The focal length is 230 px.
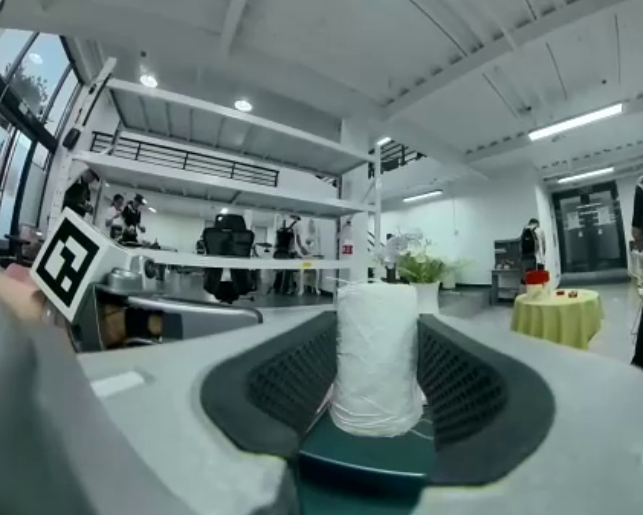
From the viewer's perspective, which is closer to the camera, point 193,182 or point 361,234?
point 193,182

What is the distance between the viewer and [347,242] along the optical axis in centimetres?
195.7

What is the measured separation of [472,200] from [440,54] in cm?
354.3

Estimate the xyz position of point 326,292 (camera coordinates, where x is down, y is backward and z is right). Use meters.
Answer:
(0.680, -4.605, 0.079)

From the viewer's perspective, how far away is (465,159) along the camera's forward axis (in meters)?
3.297

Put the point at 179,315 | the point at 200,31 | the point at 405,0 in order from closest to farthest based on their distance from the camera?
the point at 179,315
the point at 405,0
the point at 200,31

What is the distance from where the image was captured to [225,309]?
0.621 ft

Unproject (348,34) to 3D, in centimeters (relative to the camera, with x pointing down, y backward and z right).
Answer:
(-191.2, -142.8, 12.8)

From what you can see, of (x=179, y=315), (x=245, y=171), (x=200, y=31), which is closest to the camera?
(x=179, y=315)

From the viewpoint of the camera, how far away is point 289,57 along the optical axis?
5.898 ft

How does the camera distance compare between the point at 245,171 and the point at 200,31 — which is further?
the point at 245,171

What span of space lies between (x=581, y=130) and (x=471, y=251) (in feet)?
10.238

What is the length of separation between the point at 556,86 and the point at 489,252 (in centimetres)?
331.7

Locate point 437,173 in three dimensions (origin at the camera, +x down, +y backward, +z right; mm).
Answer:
(-1704, -4154, 2387)

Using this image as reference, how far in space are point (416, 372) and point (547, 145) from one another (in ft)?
15.318

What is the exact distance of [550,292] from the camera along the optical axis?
1200 mm

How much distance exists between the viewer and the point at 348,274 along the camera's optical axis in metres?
2.151

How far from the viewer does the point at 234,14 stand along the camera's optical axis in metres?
1.150

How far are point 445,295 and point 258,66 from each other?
14.647ft

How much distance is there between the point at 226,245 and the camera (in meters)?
2.376

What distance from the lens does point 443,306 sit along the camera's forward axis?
10.667 feet

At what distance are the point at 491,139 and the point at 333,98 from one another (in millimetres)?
2678

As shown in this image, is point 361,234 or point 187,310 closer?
point 187,310
